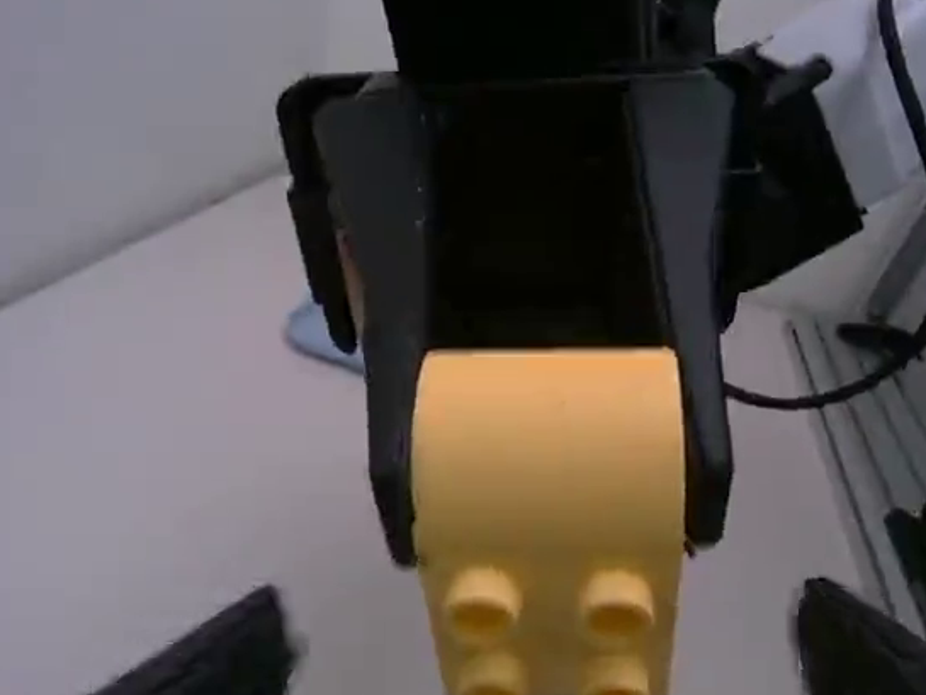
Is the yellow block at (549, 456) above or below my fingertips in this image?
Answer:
above
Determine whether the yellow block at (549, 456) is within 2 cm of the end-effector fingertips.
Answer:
no
